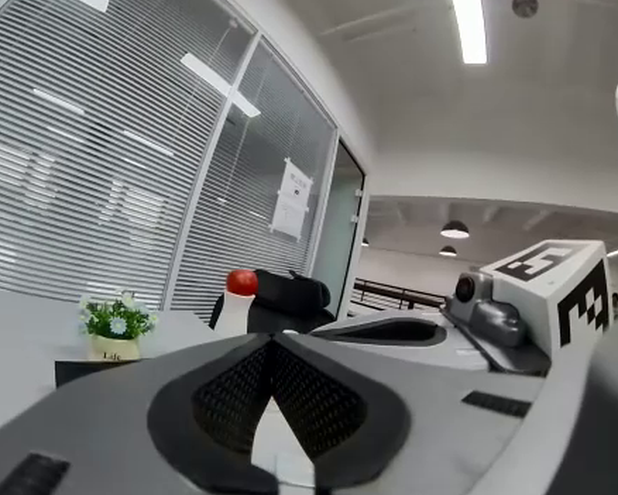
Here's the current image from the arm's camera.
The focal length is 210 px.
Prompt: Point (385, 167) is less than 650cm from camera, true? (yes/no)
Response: yes

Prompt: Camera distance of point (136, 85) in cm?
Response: 52.4cm

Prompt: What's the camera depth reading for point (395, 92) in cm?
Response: 249.1cm

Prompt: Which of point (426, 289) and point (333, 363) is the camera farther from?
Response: point (426, 289)

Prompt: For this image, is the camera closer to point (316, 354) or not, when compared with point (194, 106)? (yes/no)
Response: yes

